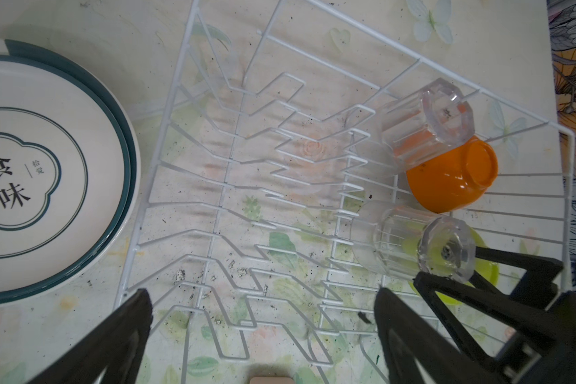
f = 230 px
Query: Turning the picture 90 degrees clockwise into portrait, which half would hold the white teal-rimmed plate located at (x=43, y=154), the top or bottom?
Result: top
Query: Is a leftward sweep from the image centre the one that risks meeting the orange bowl located at (x=451, y=180)?
Result: no
